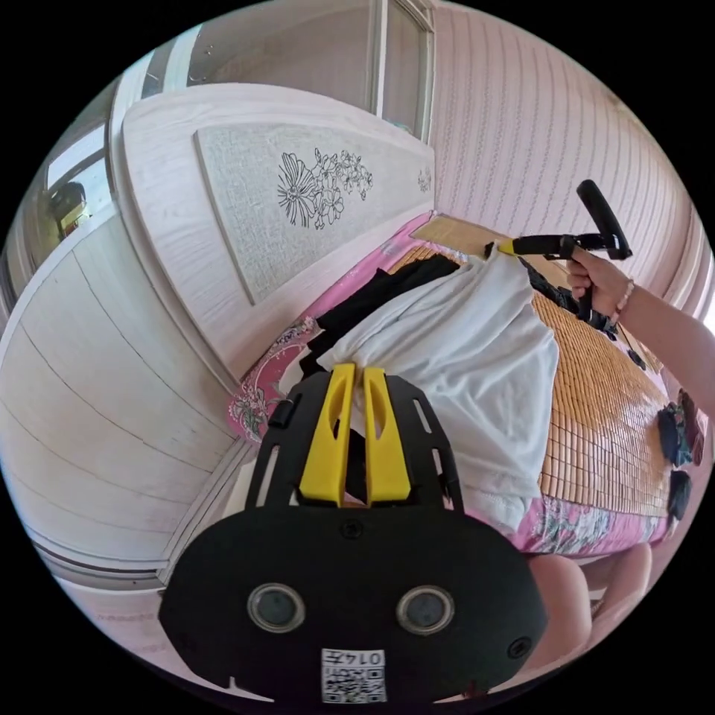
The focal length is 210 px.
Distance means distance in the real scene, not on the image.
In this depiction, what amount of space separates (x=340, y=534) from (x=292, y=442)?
0.128 ft

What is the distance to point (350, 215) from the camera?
484 mm

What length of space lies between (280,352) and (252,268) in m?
0.154

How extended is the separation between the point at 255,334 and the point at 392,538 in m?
0.394

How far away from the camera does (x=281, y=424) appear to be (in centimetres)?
7.9

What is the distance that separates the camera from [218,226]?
0.220m

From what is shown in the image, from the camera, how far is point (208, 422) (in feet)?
1.594

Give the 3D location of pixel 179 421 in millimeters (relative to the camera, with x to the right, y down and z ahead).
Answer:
(-440, 139, 388)

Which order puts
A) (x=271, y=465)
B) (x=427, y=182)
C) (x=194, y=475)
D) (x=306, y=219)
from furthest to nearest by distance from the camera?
(x=427, y=182) → (x=194, y=475) → (x=306, y=219) → (x=271, y=465)

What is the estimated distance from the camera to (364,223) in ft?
1.851

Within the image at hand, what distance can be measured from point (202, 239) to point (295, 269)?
0.206m

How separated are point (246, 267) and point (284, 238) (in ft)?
0.319

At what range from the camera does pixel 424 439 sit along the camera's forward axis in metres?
0.077

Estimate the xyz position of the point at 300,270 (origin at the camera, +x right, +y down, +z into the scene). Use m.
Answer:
(-0.127, -0.200, 0.412)

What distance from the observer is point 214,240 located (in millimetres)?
227

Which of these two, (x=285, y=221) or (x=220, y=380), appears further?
(x=220, y=380)

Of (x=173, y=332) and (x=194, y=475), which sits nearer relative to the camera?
(x=173, y=332)

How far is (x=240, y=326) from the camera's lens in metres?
0.328

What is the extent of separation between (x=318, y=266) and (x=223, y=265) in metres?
0.244

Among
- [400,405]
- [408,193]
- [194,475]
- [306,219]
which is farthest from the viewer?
[408,193]

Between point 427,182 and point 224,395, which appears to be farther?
point 427,182

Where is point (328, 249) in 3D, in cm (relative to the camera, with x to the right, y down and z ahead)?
(-7.6, -28.1, 46.8)

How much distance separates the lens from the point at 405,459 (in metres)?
0.070
